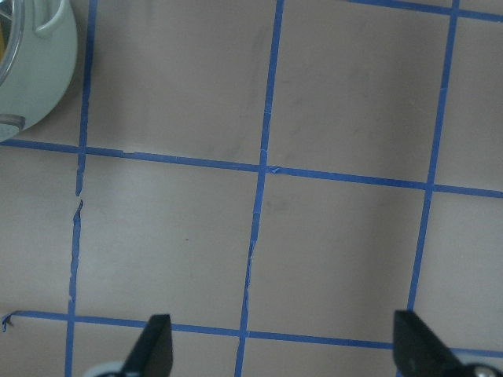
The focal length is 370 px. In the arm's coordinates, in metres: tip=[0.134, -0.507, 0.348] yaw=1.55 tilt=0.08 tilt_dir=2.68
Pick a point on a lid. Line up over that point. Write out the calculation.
Lid: pixel (14, 27)
Going straight down, the gripper lands at: (256, 223)
Gap right in the picture ≈ -0.226 m
Gap up in the picture ≈ 0.211 m
Picture right, in the arm's axes = (cos(yaw), sin(yaw)) = (cos(1.55), sin(1.55)) = (0.021, 1.000)
Picture up, in the arm's axes = (-sin(yaw), cos(yaw)) = (-1.000, 0.021)
Move = gap right · picture right + gap up · picture up = -0.226 · (0.021, 1.000) + 0.211 · (-1.000, 0.021) = (-0.216, -0.222) m
New position = tip + move = (0.134, -0.507) + (-0.216, -0.222) = (-0.082, -0.729) m
Length of the move = √((-0.216)² + (-0.222)²) = 0.310 m
Lined up to begin with (within 0.02 m)? 0.310 ≥ 0.02, so no
